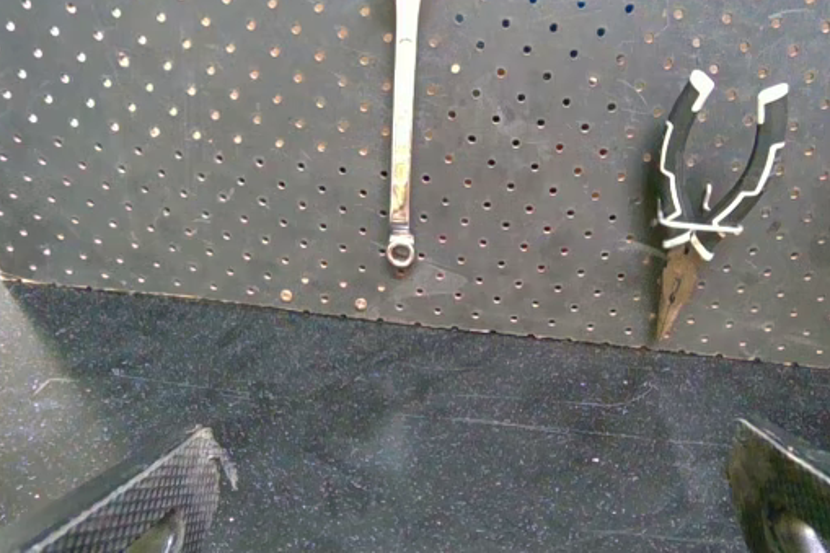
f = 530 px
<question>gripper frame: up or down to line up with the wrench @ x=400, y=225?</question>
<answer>down</answer>
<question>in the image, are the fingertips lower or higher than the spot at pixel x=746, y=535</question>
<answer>higher</answer>
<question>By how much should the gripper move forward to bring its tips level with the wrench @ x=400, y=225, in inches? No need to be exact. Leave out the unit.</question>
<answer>9</answer>
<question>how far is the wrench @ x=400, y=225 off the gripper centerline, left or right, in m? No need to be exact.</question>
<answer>0.05 to the left</answer>
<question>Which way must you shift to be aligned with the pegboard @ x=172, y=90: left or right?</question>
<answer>left</answer>
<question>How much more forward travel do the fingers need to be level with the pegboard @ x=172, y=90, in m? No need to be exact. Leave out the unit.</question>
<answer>0.25</answer>
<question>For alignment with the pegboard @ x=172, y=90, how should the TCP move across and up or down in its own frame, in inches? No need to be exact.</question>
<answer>7 to the left; 1 up</answer>
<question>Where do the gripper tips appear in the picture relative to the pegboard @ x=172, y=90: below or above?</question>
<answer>below</answer>
